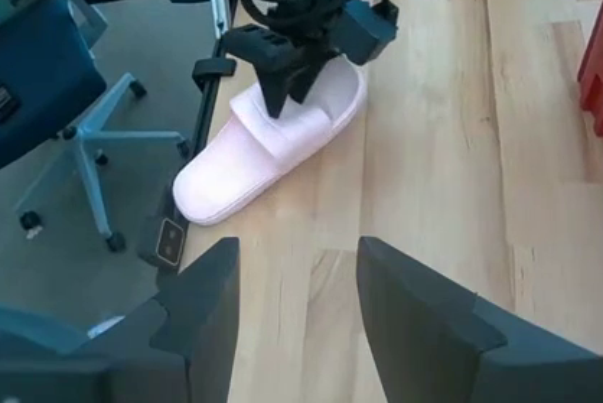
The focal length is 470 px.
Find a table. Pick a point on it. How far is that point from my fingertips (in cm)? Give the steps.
Where the fingertips would meet: at (304, 250), depth ~ 10.9 cm
Table: at (423, 126), depth ~ 51.7 cm
Ahead = object depth - fingertip depth = 51.7 - 10.9 = 40.8 cm
Right of the fingertips ~ 17.2 cm
Down from the fingertips ~ -6.9 cm
Total distance = sqrt(ahead**2 + right**2 + down**2) = sqrt(40.8**2 + 17.2**2 + (-6.9)**2) = 44.8 cm
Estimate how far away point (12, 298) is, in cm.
148.6
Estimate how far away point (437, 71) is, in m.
0.543
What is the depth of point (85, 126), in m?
1.648
